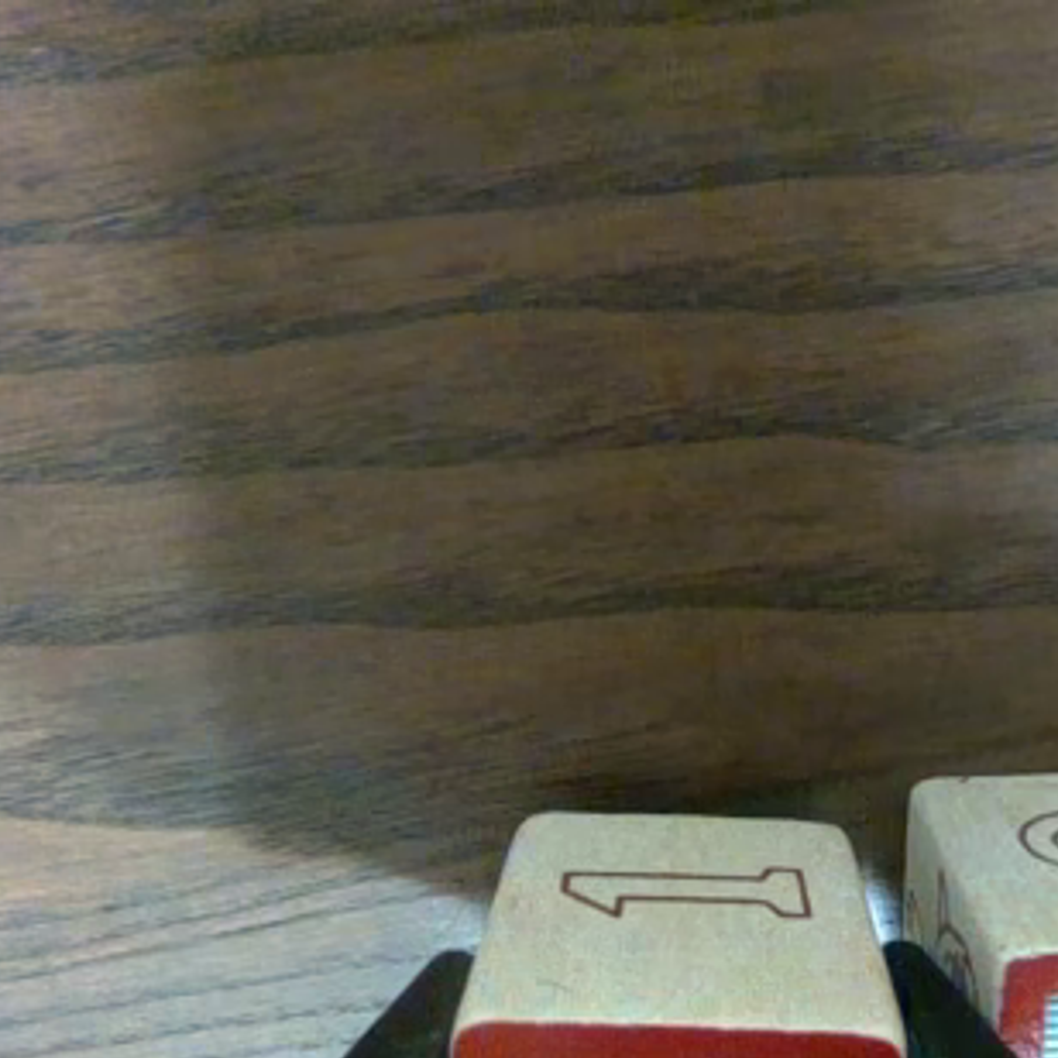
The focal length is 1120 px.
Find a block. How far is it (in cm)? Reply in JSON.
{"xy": [681, 1035], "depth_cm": 7.1}
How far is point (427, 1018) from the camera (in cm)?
7.9
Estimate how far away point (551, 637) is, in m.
0.101
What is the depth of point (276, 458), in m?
0.097
